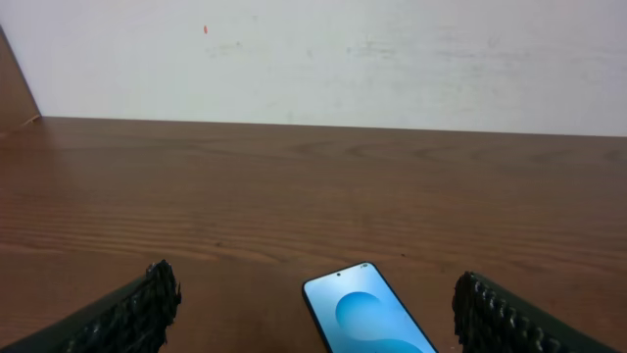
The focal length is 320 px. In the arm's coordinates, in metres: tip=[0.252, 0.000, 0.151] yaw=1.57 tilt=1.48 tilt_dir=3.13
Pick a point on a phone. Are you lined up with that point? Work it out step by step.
Phone: at (366, 324)
Where the gripper would land if lowered straight down: below the image
Error right in the image ≈ 0.046 m
Error up in the image ≈ 0.092 m
Image right, in the arm's axes = (cos(yaw), sin(yaw)) = (cos(1.57), sin(1.57)) = (0.001, 1.000)
Image up, in the arm's axes = (-sin(yaw), cos(yaw)) = (-1.000, 0.001)
Move = error right × image right + error up × image up = 0.046 × (0.001, 1.000) + 0.092 × (-1.000, 0.001) = (-0.092, 0.046) m
Goal = tip + move = (0.252, 0.000) + (-0.092, 0.046) = (0.160, 0.046) m
Distance to move = √((-0.092)² + 0.046²) = 0.103 m
Lined up (within 0.02 m)? 0.103 ≥ 0.02, so no
